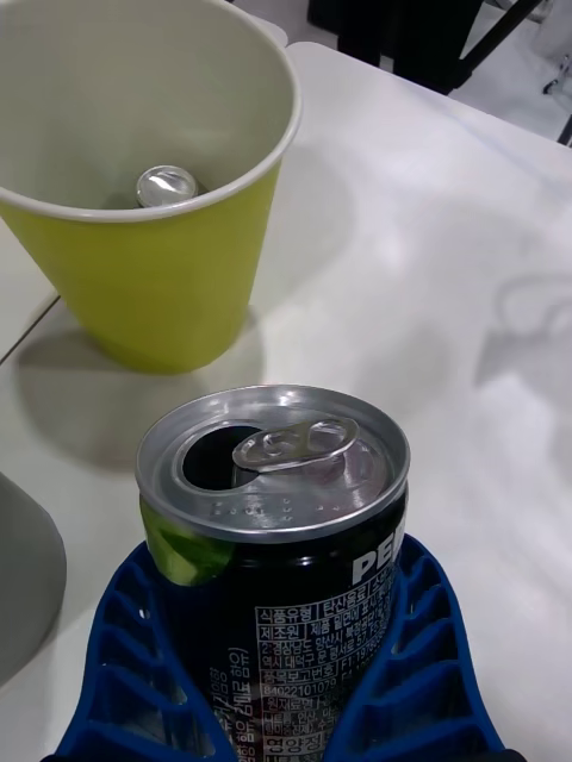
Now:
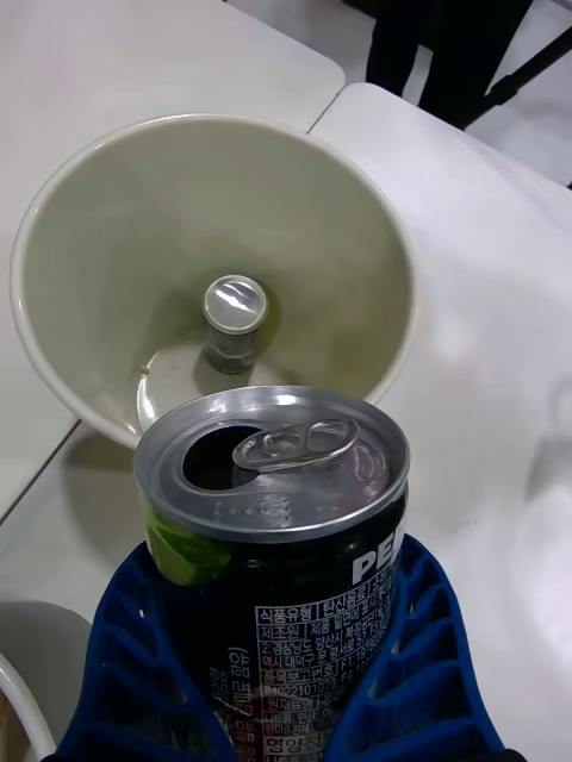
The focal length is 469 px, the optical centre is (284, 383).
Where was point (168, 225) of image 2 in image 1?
[98, 113]
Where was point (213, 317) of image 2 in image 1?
[146, 200]
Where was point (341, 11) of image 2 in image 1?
[311, 29]
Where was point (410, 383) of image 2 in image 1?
[357, 290]
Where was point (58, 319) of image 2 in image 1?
out of view
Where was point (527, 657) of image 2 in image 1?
[482, 531]
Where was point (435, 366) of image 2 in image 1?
[381, 274]
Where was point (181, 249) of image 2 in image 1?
[116, 144]
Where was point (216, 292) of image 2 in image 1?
[149, 179]
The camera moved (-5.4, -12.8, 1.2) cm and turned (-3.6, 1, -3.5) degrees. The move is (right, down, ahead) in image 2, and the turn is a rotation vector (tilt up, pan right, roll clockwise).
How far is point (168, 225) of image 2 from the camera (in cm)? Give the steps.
Same point in image 1: (98, 113)
Lens distortion: small
Without the rotation = (98, 113) rotated by (3.6, -1, 3.5) degrees = (99, 58)
Shift in y = 58 - 225 = -167 px
Pixels from centre = 58 - 383 = -325 px
Depth = (focal length × move down - pixels from centre × move ahead) / shift = (469 × (-12.8) - (-325) × 1.2) / (-167) = (-6003.2 - (-390)) / (-167) = -5613.2 / (-167) = 33.6 cm
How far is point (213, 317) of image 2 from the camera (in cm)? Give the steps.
Same point in image 1: (146, 200)
Lens distortion: small
Without the rotation = (146, 200) rotated by (3.6, -1, 3.5) degrees = (146, 155)
Shift in y = 155 - 317 = -162 px
Pixels from centre = 155 - 383 = -228 px
Depth = (focal length × move down - pixels from centre × move ahead) / shift = (469 × (-12.8) - (-228) × 1.2) / (-162) = (-6003.2 - (-273.6)) / (-162) = -5729.6 / (-162) = 35.4 cm
